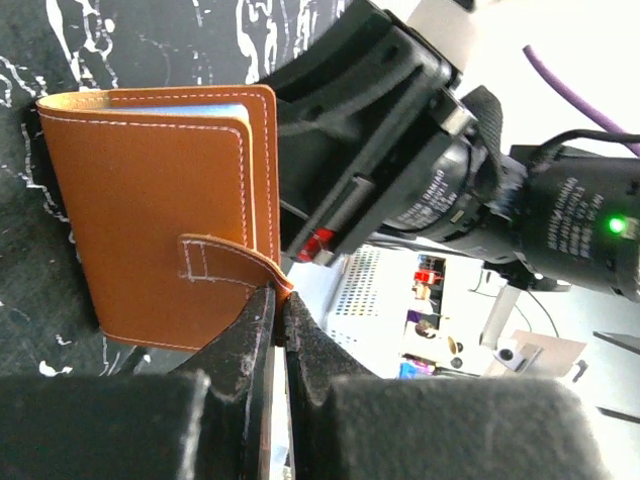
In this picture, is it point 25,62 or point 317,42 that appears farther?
point 317,42

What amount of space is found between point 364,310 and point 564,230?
60.8 centimetres

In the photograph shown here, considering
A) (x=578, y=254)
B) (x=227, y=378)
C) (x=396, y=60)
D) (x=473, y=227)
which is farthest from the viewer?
(x=473, y=227)

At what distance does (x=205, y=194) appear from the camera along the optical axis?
141 mm

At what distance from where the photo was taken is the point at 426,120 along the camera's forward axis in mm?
164

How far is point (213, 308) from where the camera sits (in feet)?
0.551

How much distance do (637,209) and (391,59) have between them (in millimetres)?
102

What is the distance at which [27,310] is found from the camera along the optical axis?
149 mm

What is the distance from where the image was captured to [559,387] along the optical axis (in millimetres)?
35

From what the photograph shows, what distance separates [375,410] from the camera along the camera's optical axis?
0.032 meters

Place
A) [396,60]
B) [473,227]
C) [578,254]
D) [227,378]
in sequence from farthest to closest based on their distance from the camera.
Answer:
[473,227]
[578,254]
[396,60]
[227,378]

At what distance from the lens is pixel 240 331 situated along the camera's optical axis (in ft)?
0.327

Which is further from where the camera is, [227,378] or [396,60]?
[396,60]

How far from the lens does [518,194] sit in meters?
0.203

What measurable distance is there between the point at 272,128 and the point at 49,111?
7.3cm

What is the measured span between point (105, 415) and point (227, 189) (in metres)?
0.114

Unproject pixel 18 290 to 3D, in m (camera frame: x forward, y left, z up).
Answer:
(0.144, 0.106, -0.018)

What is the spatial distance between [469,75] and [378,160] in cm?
4.5

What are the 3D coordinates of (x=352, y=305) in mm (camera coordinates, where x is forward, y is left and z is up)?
(790, -56, -118)

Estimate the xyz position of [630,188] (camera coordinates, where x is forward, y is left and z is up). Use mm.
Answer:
(167, -113, 19)

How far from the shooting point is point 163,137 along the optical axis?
13.2cm

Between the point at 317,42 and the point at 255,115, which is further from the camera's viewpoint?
the point at 317,42

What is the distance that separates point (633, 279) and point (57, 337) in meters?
0.219
